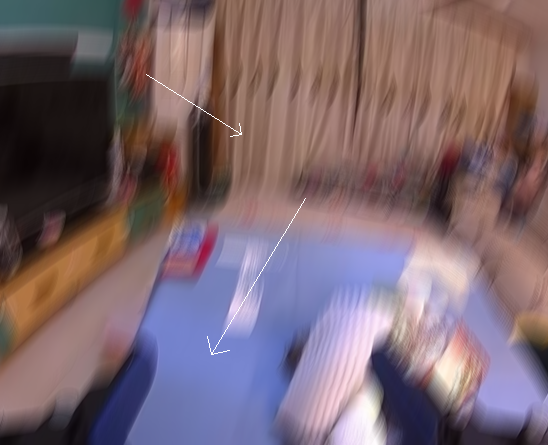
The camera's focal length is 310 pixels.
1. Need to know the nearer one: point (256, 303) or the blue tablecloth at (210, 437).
The blue tablecloth at (210, 437)
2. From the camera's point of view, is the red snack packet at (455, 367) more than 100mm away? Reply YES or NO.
YES
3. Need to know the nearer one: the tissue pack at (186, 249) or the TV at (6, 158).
The tissue pack
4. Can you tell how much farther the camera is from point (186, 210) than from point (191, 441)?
2377mm
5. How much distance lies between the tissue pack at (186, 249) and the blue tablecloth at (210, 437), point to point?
323mm
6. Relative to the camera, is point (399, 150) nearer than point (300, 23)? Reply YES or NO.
NO
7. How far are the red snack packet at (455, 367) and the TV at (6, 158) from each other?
1800mm
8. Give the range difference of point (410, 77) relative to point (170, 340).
2184mm
